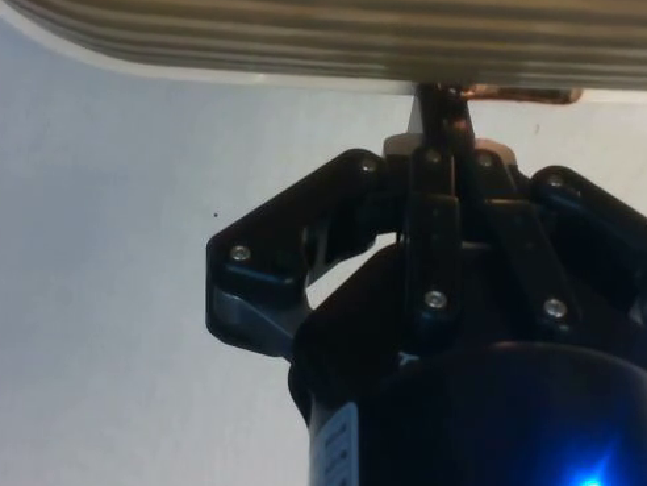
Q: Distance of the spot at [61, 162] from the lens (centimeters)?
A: 41.9 cm
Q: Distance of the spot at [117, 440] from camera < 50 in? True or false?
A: True
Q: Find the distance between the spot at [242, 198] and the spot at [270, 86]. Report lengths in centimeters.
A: 6.4 cm
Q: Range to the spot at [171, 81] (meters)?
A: 0.398 m
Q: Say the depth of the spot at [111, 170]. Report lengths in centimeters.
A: 42.2 cm
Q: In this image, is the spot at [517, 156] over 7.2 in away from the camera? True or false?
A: True
